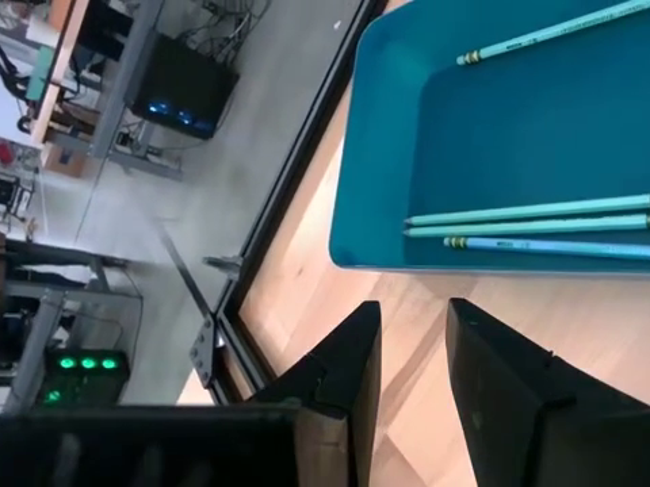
Question: Of the two, pixel [500, 405] and pixel [57, 188], which is closest to the camera?
Answer: pixel [500, 405]

Question: Need to know the nearer one: pixel [27, 191] or pixel [25, 317].
Answer: pixel [25, 317]

Question: Estimate the distance from the camera to pixel [192, 156].
Answer: 3.09 m

Question: How far apart, point to point, are pixel [192, 156] and pixel [528, 352]?
Answer: 3.22 m

Question: Need the closer of pixel [528, 352] and pixel [75, 161] to the camera.
Answer: pixel [528, 352]

Question: what's the real distance pixel [57, 188] to pixel [75, 161]
Answer: 0.45 m

